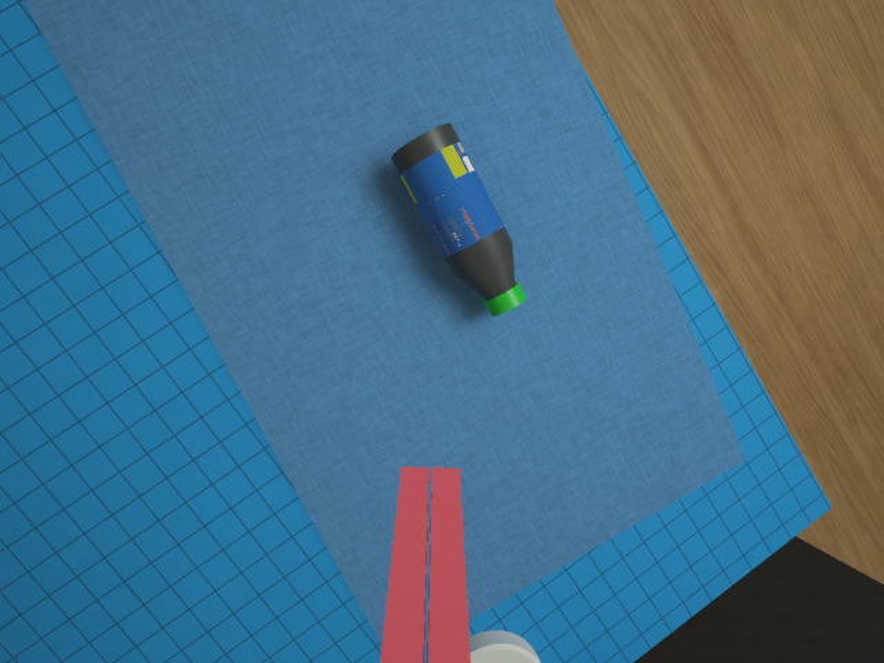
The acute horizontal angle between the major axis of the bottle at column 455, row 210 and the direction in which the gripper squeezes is 59°.
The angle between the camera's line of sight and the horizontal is 80°.
